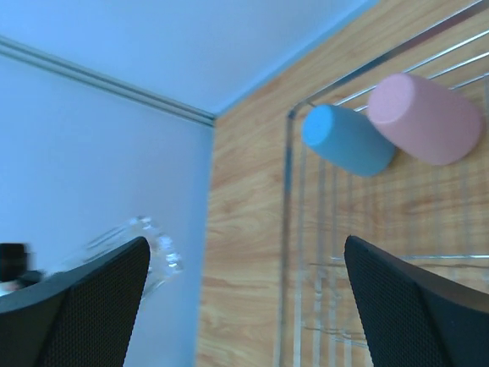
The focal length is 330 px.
Query: Turn this photo 90° to the right: does the blue cup seen at (337, 133) end up below or above the pink cup seen at (424, 117)?
Result: above
Query: Suppose a camera move to centre the blue cup seen at (337, 133) is too small. Which side of centre will the blue cup seen at (337, 133) still be on, left or right?
Result: right
Query: If the dish rack seen at (452, 219) gets towed away from the middle of the image, which side goes first, left or right?
Result: right
Query: Gust hitting the dish rack seen at (452, 219) on its outward-facing side: would it move left or right in the photo?
Result: left
